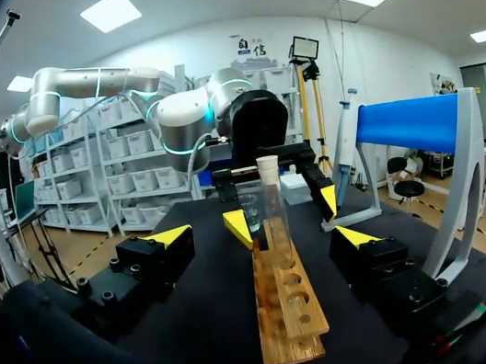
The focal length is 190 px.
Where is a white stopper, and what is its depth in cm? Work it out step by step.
Pixel: (269, 170)
Endpoints: (267, 156), (269, 184)
Apparent span = sqrt((269 - 267)^2 + (184 - 156)^2) = 28 px
Physical span ≈ 2.6 cm
Distance = focal length * physical span / apparent span = 190 * 2.6 / 28 = 17.6 cm
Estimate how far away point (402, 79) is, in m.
2.559
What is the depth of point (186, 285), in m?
0.277
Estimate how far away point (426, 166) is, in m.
2.320
